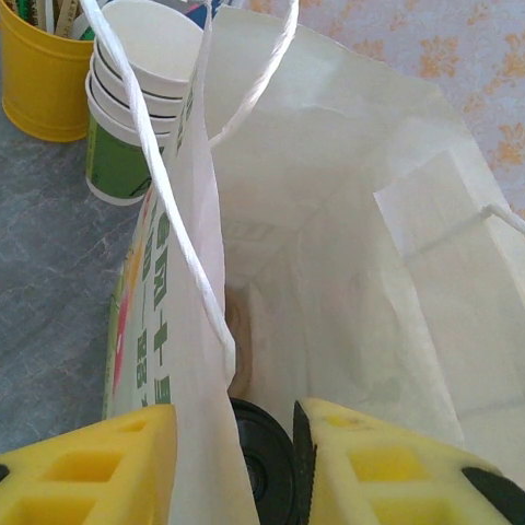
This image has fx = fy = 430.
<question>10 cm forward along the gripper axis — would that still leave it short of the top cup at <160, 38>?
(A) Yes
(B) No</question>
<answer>A</answer>
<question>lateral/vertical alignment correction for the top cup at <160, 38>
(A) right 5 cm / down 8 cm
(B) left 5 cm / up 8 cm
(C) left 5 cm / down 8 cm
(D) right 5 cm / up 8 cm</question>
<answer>B</answer>
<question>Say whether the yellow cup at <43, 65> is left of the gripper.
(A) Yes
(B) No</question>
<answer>A</answer>
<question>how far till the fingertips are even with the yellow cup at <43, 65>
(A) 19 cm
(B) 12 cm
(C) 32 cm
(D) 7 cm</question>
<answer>C</answer>
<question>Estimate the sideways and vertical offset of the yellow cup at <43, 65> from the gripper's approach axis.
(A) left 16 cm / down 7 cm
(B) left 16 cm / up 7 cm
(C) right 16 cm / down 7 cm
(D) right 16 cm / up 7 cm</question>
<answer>B</answer>
